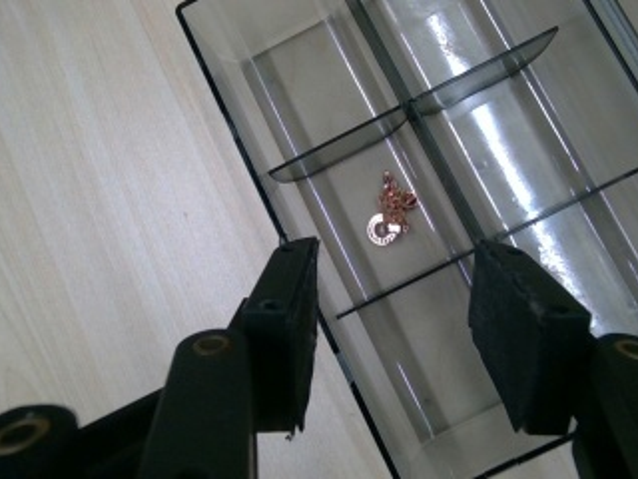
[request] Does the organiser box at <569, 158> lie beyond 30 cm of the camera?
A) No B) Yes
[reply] A) No
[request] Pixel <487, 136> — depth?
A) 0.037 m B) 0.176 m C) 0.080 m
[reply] B) 0.176 m
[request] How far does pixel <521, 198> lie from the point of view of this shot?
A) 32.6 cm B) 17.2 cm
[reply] B) 17.2 cm
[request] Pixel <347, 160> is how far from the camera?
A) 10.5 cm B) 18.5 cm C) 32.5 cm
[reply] B) 18.5 cm
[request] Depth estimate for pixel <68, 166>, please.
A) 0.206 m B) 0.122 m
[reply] A) 0.206 m
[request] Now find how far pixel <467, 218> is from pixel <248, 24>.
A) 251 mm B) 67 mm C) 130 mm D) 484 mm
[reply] C) 130 mm
